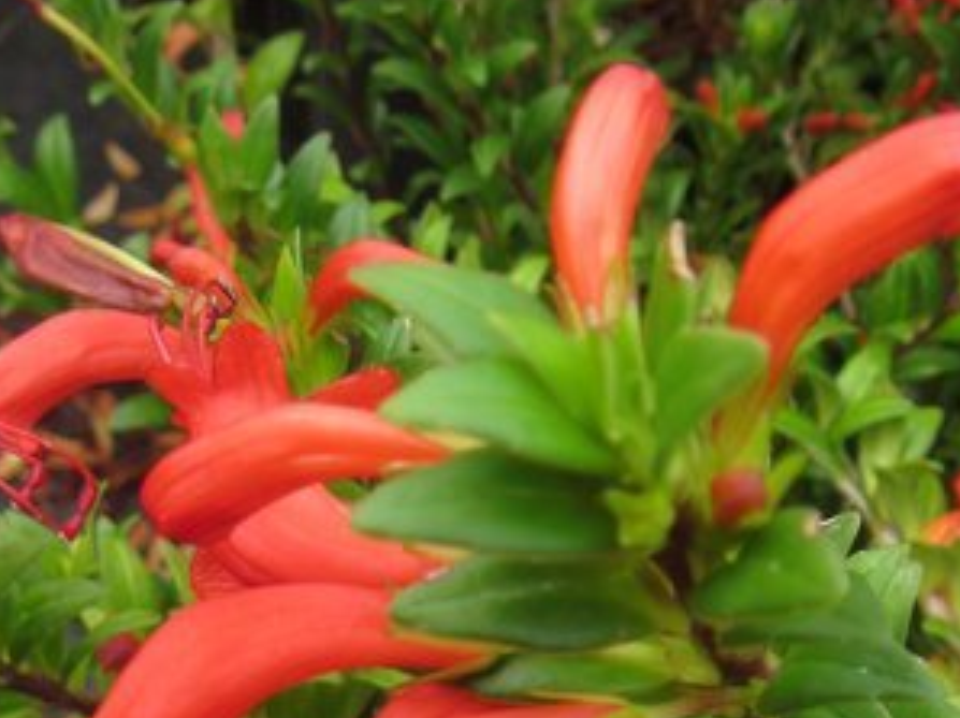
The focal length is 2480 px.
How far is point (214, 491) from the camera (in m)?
0.159
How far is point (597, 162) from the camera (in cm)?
15.9
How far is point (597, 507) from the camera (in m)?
0.149
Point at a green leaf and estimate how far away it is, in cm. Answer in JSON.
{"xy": [536, 603], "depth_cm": 15.4}
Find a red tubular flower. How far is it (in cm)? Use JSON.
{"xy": [214, 697], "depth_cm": 16.8}
